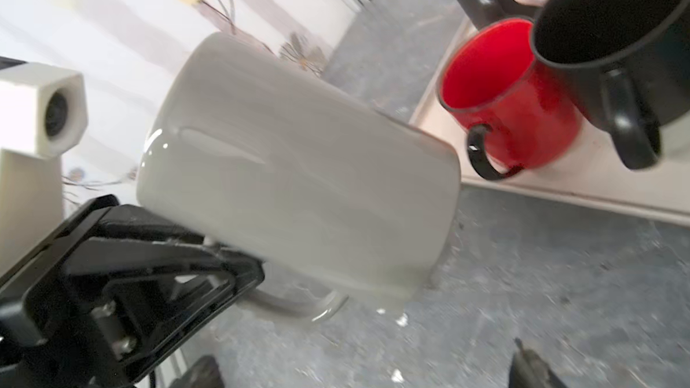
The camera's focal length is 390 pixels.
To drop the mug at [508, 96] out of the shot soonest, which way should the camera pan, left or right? Left.
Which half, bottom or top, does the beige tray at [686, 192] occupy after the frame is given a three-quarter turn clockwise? Top.
